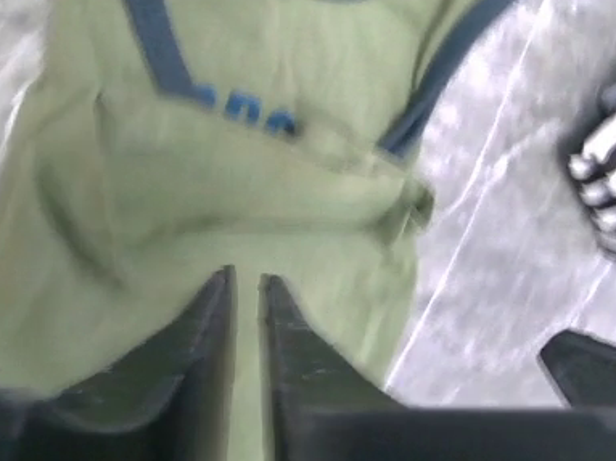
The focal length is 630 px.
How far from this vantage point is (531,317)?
1.790ft

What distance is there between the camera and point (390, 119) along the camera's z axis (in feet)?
1.216

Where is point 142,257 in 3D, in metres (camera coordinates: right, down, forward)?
(-0.072, 0.012, 0.269)

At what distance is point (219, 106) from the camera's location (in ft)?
0.954

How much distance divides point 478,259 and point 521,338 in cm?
11.2

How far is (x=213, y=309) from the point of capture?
116 millimetres

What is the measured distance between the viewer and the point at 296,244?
30.0 centimetres

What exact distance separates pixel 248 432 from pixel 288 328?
0.221 feet

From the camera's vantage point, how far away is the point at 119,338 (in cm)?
26.6

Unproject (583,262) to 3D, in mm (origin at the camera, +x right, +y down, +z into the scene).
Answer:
(251, 29, 590)

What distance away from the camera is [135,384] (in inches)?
3.18

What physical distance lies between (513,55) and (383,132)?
0.146 m

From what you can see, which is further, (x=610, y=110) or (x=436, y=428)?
(x=610, y=110)

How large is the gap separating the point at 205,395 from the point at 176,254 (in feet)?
0.654

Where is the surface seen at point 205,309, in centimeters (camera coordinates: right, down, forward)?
(-1.9, 1.5, 11.6)

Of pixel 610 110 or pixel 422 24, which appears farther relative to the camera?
pixel 610 110

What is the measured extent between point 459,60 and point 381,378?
0.646ft

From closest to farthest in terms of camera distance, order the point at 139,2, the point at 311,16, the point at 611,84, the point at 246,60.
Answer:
the point at 139,2 < the point at 246,60 < the point at 311,16 < the point at 611,84

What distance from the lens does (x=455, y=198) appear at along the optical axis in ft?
1.440

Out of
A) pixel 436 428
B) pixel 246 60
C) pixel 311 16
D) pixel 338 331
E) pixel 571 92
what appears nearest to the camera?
pixel 436 428

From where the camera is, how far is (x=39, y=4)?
23.4 cm

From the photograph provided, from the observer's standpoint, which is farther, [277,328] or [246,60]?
[246,60]

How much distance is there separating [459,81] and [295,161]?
183 millimetres
